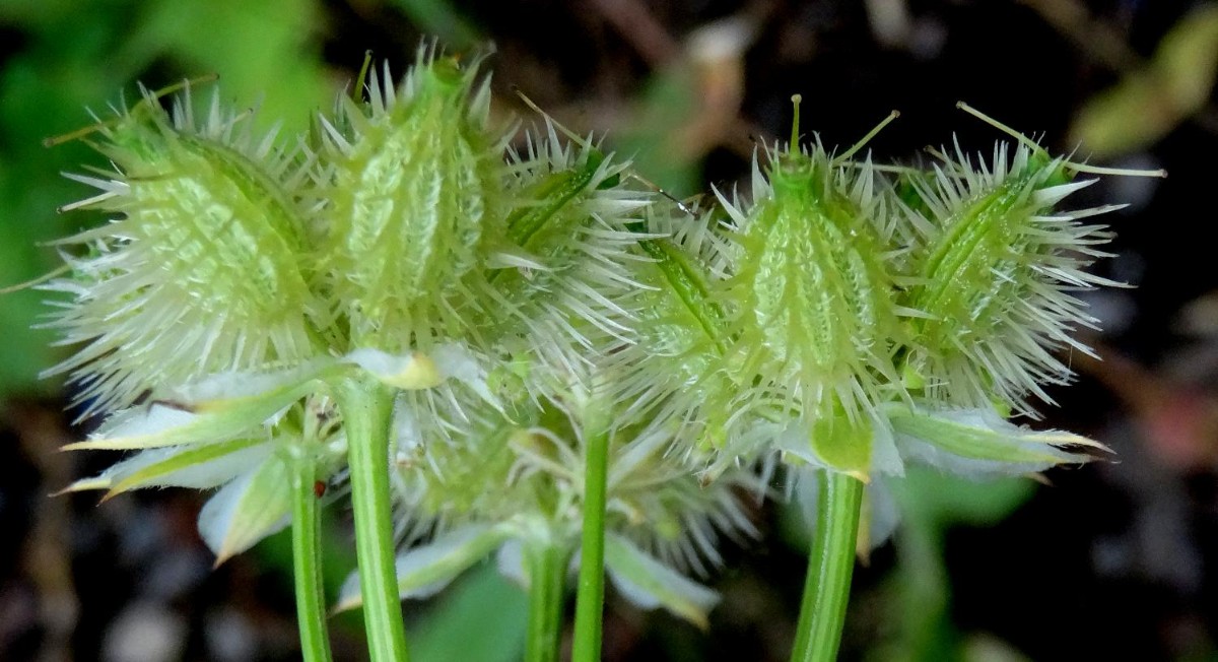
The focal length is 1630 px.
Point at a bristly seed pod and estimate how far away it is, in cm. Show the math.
Pixel: (818, 298)
Opposite edges: (797, 96), (840, 469)
Span in the image = √((840 − 797)² + (469 − 96)²) = 375 px
Actual span ≈ 1.2 cm
Distance from the camera = focal length × actual span ÷ span in the image = 1630 × 1.2 ÷ 375 = 5.2 cm
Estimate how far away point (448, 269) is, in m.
0.051
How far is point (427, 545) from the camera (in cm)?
6.9
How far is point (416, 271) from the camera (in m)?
0.051
